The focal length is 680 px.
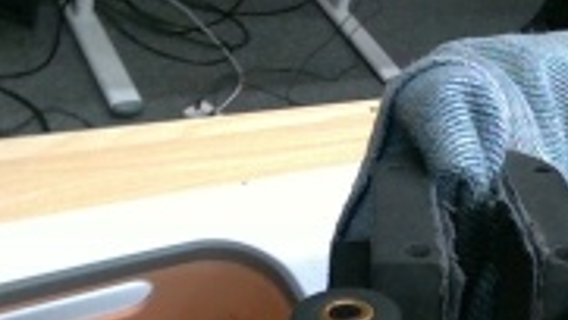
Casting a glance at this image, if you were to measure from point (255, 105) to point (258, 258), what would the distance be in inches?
54.18

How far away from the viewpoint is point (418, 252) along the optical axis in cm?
8.0

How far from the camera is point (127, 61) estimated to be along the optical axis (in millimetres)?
1701

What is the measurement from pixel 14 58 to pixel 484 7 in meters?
1.61

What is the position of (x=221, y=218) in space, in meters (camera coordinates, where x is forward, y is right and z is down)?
(0.464, -0.039, 0.039)

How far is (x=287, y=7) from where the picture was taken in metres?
2.08

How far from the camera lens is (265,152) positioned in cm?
55.8

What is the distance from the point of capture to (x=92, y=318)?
0.33 metres

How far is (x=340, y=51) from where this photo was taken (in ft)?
6.43

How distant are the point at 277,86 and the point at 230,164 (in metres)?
1.25

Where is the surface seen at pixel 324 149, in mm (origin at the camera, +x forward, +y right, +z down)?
(579, 36, -9)

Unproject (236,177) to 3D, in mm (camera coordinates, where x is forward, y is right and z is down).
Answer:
(530, -33, 13)

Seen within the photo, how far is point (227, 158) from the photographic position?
0.54m

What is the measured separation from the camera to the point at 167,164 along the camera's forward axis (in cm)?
52.4

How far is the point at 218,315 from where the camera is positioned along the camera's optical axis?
352mm

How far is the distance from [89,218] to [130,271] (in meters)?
0.14

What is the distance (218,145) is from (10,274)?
0.640 feet
